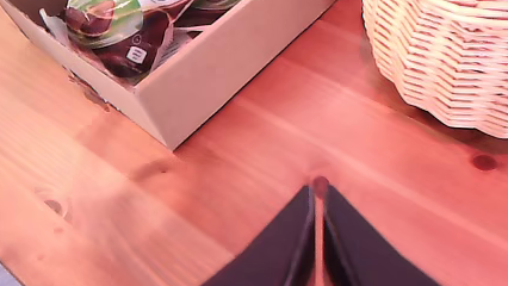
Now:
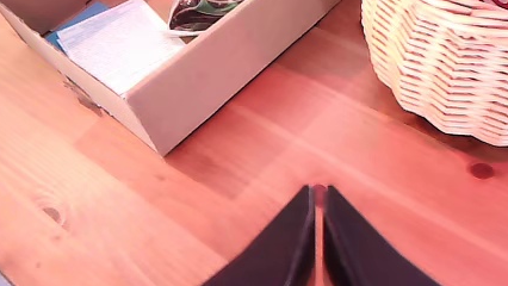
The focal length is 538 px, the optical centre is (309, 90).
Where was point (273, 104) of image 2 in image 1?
[276, 97]
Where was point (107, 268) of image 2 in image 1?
[111, 261]
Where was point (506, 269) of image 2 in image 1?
out of view
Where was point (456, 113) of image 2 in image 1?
[460, 106]
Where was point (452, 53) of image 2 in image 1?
[457, 45]
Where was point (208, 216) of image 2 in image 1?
[211, 208]
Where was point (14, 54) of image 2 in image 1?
[16, 47]
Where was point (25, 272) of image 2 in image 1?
[28, 265]
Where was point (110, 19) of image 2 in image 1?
hidden
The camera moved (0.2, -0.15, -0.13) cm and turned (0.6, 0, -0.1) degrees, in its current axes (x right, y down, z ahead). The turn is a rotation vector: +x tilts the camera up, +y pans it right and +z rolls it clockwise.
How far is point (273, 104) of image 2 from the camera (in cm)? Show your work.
Match in image 1: (276, 97)
Lens distortion: small
Corrected for the turn = (276, 97) rotated by (-0.6, 0, 0.1) degrees = (276, 103)
Disparity in x = 276 − 273 = 3 px, too small to triangulate
Depth ≈ 39.6 cm
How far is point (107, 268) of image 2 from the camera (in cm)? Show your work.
Match in image 1: (111, 261)
Lens distortion: small
Corrected for the turn = (111, 261) rotated by (-0.6, 0, 0.1) degrees = (110, 267)
Disparity in x = 110 − 107 = 3 px, too small to triangulate
Depth ≈ 33.5 cm
